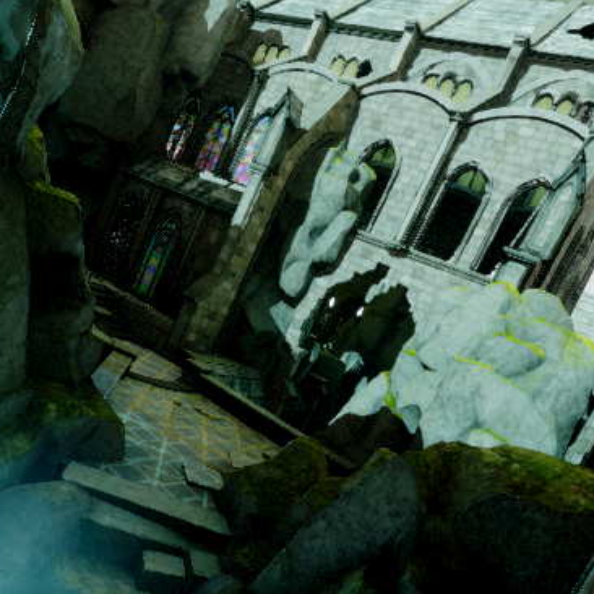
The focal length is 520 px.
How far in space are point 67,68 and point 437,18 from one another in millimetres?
27245

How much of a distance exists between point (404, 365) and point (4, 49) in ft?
50.1

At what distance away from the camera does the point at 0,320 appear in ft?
28.9

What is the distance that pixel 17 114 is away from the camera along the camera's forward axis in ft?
29.0

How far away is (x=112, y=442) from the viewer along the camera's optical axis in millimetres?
11110

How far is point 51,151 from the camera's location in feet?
92.9

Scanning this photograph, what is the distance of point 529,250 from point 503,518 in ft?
43.5

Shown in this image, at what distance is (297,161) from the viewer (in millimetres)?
25783

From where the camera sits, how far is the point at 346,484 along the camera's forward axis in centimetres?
924

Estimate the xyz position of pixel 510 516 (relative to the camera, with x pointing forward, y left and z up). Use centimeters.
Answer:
(688, -285, -299)

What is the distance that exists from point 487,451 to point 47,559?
754 cm

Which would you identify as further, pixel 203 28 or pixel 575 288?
pixel 575 288

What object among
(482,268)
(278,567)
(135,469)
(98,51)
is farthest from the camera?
(482,268)

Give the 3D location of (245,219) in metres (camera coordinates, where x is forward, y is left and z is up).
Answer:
(24.22, 2.43, 3.34)

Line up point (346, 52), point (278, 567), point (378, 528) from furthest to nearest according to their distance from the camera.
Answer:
point (346, 52) > point (278, 567) > point (378, 528)

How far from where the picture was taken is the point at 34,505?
831cm

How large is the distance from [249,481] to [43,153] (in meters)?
8.92

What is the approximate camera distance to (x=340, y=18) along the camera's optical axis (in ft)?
113

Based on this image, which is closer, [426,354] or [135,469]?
[135,469]

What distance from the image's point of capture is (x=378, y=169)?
41403 millimetres

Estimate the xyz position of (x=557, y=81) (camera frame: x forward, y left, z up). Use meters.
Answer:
(27.46, -12.32, 10.01)

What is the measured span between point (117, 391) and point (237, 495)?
274 inches

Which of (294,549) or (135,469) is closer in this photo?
(294,549)
